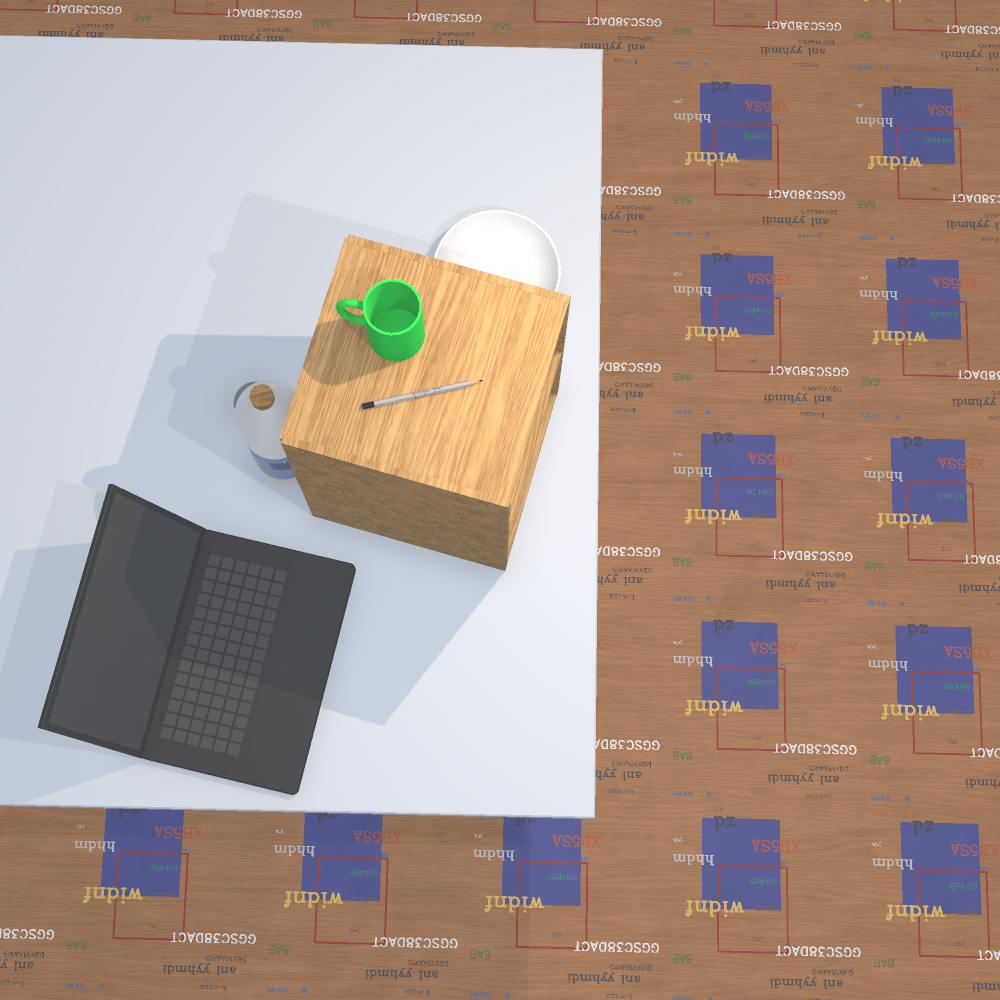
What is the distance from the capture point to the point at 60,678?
237.0 centimetres

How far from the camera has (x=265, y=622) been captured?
2.557m

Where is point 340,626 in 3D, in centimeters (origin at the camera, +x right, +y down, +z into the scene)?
(-22.1, 17.5, 255.9)

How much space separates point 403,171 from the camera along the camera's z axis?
271.9 cm

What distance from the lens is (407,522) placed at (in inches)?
96.52

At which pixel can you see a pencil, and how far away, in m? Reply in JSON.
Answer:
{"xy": [419, 394], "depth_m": 2.211}

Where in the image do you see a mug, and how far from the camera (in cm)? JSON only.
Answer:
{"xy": [389, 319], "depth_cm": 223.5}

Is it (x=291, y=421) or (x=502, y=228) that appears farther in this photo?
(x=502, y=228)

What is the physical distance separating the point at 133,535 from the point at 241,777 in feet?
1.184

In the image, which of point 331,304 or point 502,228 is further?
point 502,228

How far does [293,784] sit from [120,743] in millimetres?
238

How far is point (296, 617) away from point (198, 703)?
178 mm

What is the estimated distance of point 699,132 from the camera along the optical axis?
11.283 feet

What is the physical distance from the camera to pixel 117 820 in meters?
3.154

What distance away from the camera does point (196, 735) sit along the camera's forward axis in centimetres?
252.2

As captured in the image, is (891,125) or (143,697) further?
(891,125)

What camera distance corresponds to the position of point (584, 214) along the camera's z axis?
8.879ft

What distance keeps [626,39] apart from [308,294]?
3.648 feet

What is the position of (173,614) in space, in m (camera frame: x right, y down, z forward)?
(-0.450, 0.158, 2.544)
